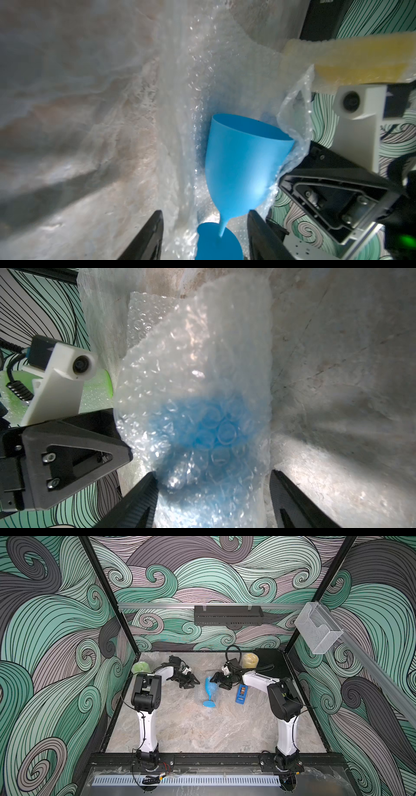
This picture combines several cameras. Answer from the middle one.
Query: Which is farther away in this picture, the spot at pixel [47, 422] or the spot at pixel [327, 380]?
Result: spot at pixel [47, 422]
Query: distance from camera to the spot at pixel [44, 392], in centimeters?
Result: 13.1
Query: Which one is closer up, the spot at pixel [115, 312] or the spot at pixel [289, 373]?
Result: spot at pixel [289, 373]
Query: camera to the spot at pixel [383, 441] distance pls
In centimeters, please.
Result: 8.0
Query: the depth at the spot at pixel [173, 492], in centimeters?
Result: 8.7
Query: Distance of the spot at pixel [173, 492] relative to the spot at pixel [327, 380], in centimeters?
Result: 11.4
